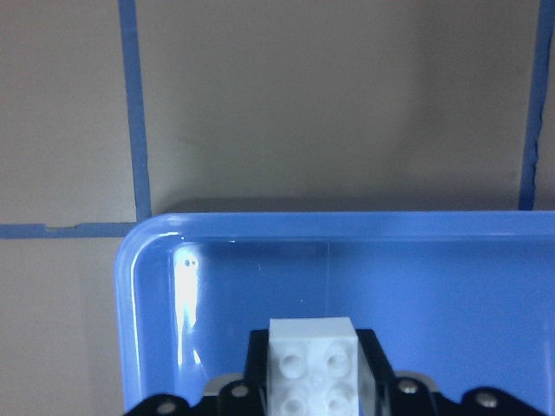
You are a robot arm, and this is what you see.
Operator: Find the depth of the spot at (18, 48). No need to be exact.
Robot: Around 24 cm.
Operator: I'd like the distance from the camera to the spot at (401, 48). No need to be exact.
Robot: Around 23 cm.
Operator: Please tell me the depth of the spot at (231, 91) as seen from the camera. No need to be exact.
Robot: Around 24 cm.
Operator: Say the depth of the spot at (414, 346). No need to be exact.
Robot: Around 27 cm.
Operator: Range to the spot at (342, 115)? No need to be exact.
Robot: Around 24 cm.
